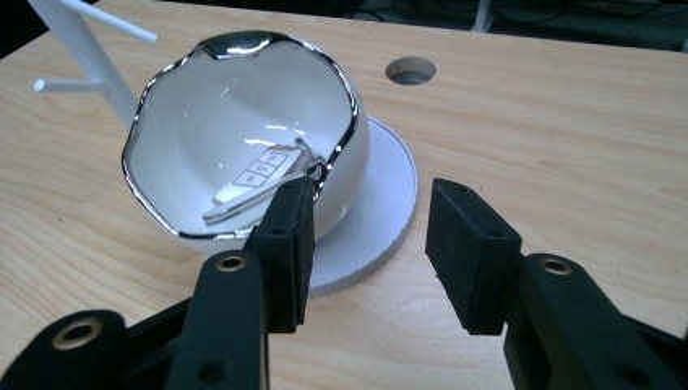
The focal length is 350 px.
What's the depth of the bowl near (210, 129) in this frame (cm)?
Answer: 24.0 centimetres or so.
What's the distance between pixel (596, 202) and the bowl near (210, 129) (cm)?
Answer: Roughly 26.7 centimetres in a straight line.
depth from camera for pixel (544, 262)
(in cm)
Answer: Depth: 7.0 centimetres.
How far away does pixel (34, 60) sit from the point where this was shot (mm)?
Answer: I'd say 468 millimetres.
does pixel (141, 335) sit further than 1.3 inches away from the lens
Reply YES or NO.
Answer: YES.
